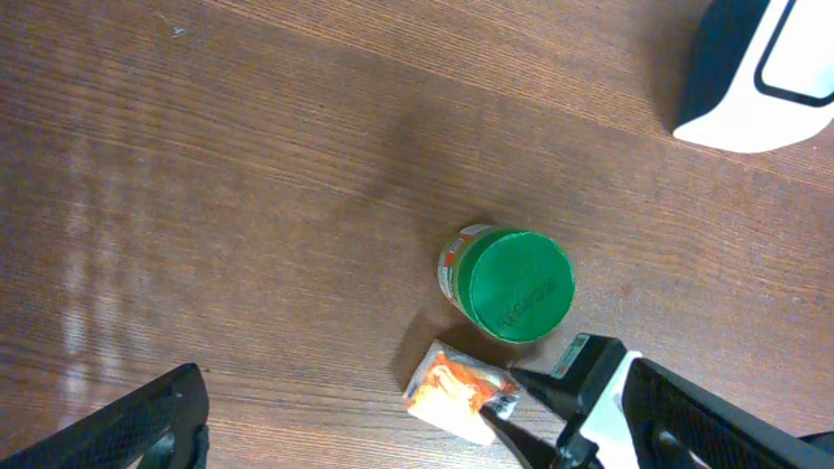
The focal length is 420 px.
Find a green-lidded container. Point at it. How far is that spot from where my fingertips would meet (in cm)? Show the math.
Where the fingertips would meet: pixel (413, 384), depth ≈ 9.5 cm
Green-lidded container: pixel (504, 271), depth ≈ 24.2 cm
Ahead = object depth − fingertip depth = 24.2 − 9.5 = 14.7 cm
Right of the fingertips ≈ 5.1 cm
Down from the fingertips ≈ -1.3 cm
Total distance = √(ahead² + right² + down²) = √(14.7² + 5.1² + (-1.3)²) = 15.6 cm
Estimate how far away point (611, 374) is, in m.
0.203
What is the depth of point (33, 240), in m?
0.271
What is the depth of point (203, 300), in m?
0.293
